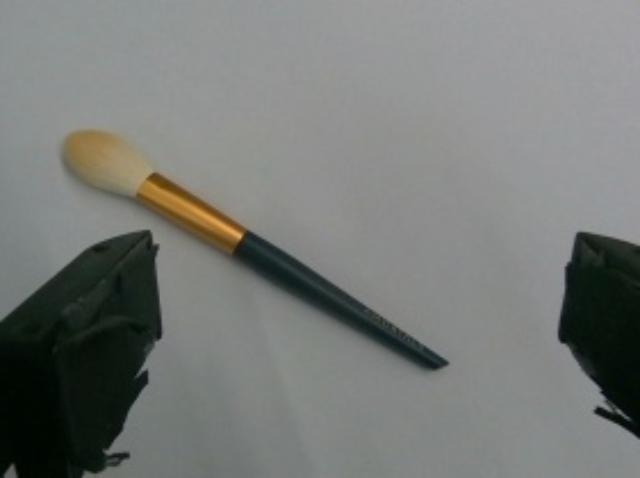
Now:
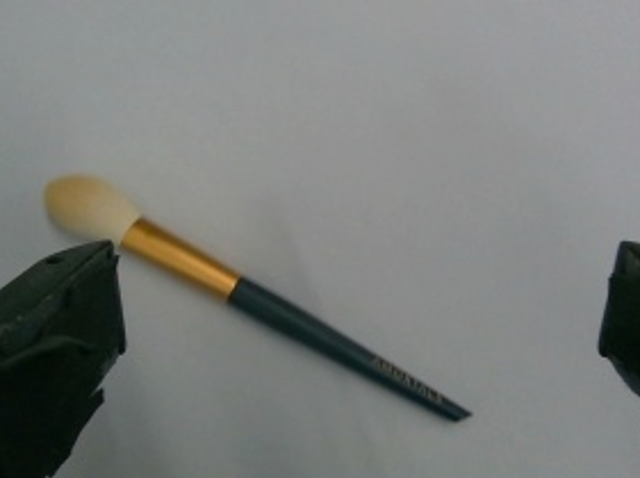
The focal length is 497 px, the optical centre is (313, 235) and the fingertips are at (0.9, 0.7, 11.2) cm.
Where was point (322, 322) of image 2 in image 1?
[319, 276]
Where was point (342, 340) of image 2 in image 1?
[336, 292]
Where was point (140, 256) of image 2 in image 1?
[152, 204]
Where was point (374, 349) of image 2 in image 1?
[364, 301]
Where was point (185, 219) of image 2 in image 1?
[192, 179]
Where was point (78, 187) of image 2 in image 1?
[97, 143]
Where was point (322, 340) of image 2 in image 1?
[318, 292]
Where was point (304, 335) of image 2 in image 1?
[302, 287]
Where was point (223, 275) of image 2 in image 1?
[230, 228]
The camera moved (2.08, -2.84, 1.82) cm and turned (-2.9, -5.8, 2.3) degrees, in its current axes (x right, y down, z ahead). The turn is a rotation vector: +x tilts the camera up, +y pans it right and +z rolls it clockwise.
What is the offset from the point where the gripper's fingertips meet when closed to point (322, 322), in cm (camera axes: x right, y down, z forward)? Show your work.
Match in image 1: (319, 276)
Lens distortion: small
With the camera's turn undone = (319, 276) rotated by (2.9, 5.8, -2.3) degrees = (371, 250)
Disparity in y = 250 − 322 = -72 px
Pixels from centre = 250 − 235 = 15 px
Depth = (focal length × move down − pixels from centre × move ahead) / disparity = (497 × (-2.84) − 15 × 1.82) / (-72) = (-1411.48 − 27.3) / (-72) = -1438.78 / (-72) = 20.0 cm
Right of the camera = (x − centre x) × depth / focal length = (322 − 313) × 20.0 / 497 = 0.4 cm
Down from the camera = (y − centre y) × depth / focal length = (322 − 235) × 20.0 / 497 = 3.5 cm
From the fingertips = (right, down, depth) − fingertips = (0.4, 3.5, 20.0) − (0.9, 0.7, 11.2) = (-0.5, 2.8, 8.8) cm
Would the fingertips close on that exact spot? no
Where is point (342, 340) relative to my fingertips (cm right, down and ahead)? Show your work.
Match in image 1: (336, 292)
Lens distortion: small
With the camera's turn undone = (336, 292) rotated by (2.9, 5.8, -2.3) degrees = (388, 265)
Disparity in y = 265 − 340 = -75 px
Pixels from centre = 265 − 235 = 30 px
Depth = (focal length × move down − pixels from centre × move ahead) / disparity = (497 × (-2.84) − 30 × 1.82) / (-75) = (-1411.48 − 54.6) / (-75) = -1466.08 / (-75) = 19.5 cm
Right of the camera = (x − centre x) × depth / focal length = (342 − 313) × 19.5 / 497 = 1.1 cm
Down from the camera = (y − centre y) × depth / focal length = (340 − 235) × 19.5 / 497 = 4.1 cm
From the fingertips = (right, down, depth) − fingertips = (1.1, 4.1, 19.5) − (0.9, 0.7, 11.2) = (0.2, 3.4, 8.3) cm
Would the fingertips close on that exact spot? no
